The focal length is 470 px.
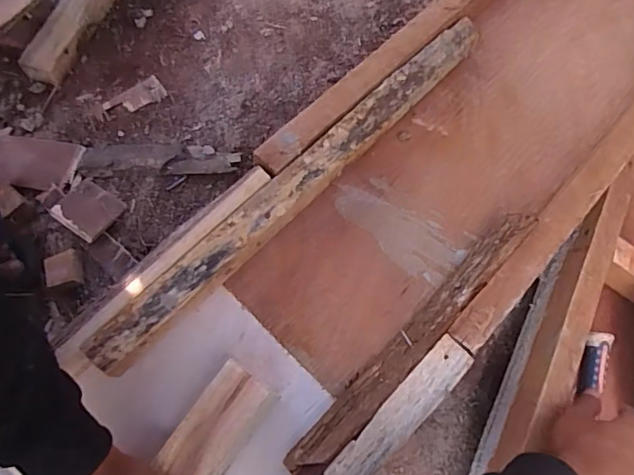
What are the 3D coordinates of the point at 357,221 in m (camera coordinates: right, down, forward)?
(0.049, -0.020, 0.573)

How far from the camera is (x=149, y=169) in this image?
28.46 inches

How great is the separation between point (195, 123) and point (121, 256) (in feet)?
0.77

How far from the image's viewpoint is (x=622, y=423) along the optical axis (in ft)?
1.58

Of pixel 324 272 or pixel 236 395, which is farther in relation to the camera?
pixel 324 272

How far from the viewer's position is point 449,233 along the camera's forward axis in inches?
22.48

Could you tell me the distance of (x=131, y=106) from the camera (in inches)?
30.73

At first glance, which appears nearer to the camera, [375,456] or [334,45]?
[375,456]

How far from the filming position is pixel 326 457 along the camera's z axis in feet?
1.42

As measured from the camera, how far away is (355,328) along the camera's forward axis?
1.730ft

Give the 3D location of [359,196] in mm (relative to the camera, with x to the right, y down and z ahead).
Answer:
(52, -50, 581)

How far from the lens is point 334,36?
764 mm

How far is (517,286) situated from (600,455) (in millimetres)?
166

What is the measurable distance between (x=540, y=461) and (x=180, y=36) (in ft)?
2.72

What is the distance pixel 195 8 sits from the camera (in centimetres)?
87.9

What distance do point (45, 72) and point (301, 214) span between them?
0.56 meters

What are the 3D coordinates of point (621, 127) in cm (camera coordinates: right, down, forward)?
(36.7, -13.3, 57.2)

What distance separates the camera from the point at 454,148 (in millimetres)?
613

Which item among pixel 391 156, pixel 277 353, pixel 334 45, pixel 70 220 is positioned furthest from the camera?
pixel 334 45

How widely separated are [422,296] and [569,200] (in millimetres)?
195

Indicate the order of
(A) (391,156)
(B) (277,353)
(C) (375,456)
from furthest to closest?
(A) (391,156)
(B) (277,353)
(C) (375,456)

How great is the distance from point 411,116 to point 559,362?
0.34 meters

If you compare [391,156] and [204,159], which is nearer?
[391,156]
